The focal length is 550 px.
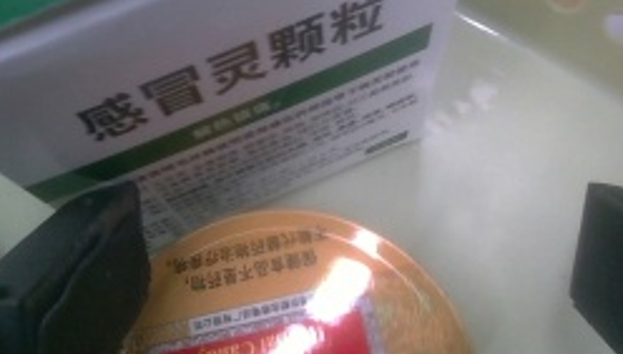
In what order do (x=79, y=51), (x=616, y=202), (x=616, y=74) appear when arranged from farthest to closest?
(x=616, y=74)
(x=616, y=202)
(x=79, y=51)

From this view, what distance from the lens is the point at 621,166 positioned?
128 mm

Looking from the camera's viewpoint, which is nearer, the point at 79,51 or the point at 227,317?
the point at 79,51

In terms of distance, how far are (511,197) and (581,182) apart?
0.017 m

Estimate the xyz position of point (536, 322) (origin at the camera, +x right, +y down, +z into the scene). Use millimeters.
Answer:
(47, 31, 115)

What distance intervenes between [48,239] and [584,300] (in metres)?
0.084

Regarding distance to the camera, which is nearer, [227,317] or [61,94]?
[61,94]

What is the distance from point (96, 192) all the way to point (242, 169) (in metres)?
0.033

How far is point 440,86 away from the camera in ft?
0.453

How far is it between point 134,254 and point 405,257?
46 mm

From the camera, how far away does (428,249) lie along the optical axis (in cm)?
12.2

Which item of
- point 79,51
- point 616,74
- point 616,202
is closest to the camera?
point 79,51

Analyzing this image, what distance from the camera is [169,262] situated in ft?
0.324

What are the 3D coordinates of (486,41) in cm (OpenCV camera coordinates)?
(4.6, -3.5, 14.3)

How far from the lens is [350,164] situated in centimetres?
12.8

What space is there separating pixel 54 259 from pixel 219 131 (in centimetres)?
3.7

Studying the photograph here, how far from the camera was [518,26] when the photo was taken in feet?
0.454

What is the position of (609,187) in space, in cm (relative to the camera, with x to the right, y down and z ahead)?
(4.8, 0.2, 8.9)

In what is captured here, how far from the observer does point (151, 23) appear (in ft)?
0.208

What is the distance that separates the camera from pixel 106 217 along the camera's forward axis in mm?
75

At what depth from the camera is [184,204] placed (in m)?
0.108

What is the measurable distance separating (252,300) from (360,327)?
0.063ft

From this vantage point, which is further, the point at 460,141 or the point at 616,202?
the point at 460,141
